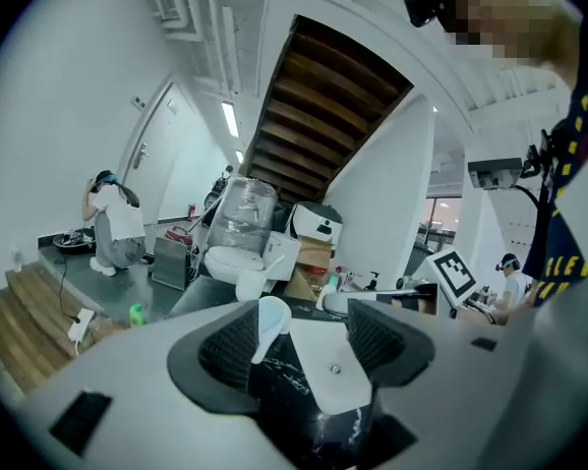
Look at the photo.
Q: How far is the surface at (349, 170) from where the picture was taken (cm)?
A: That's 203.1 cm.
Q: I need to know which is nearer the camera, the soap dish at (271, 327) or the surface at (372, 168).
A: That would be the soap dish at (271, 327).
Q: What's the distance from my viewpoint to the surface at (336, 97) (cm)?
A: Around 124.2 cm.
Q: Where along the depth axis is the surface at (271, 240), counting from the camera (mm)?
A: It's roughly 1312 mm from the lens.
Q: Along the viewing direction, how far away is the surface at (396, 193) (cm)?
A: Roughly 112.4 cm from the viewpoint.
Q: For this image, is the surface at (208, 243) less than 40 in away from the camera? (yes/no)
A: no
